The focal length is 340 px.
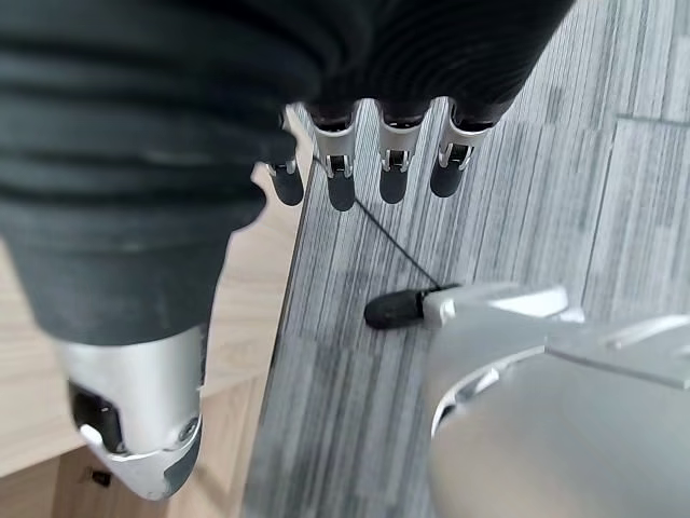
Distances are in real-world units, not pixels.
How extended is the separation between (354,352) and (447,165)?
0.524 metres

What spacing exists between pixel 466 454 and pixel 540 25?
0.162 meters

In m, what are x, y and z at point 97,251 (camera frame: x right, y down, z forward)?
(-0.032, -0.003, 0.047)

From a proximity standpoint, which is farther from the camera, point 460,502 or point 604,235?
point 604,235

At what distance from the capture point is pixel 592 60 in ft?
1.931

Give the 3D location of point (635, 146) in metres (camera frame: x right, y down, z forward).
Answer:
(0.523, -0.220, 0.571)

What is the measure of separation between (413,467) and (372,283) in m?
0.337

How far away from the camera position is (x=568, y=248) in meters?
0.584

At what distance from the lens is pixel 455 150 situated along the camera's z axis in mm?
143

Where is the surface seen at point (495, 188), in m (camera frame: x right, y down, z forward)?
(0.302, -0.157, 0.613)

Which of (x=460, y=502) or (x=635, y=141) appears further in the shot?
(x=635, y=141)

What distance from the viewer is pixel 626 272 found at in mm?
565

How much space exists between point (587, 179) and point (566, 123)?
10.6 cm

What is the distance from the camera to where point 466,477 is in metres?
0.150

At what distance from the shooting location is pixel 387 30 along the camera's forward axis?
6.1cm

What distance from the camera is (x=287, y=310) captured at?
2.201 ft

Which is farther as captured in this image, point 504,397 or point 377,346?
point 377,346

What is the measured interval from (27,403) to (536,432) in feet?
0.949

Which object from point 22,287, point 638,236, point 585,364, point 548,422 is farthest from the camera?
point 638,236

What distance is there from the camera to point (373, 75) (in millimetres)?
75

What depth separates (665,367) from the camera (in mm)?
142

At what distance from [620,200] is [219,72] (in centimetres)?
73.9

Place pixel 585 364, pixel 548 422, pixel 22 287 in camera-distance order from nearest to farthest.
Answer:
1. pixel 22 287
2. pixel 548 422
3. pixel 585 364
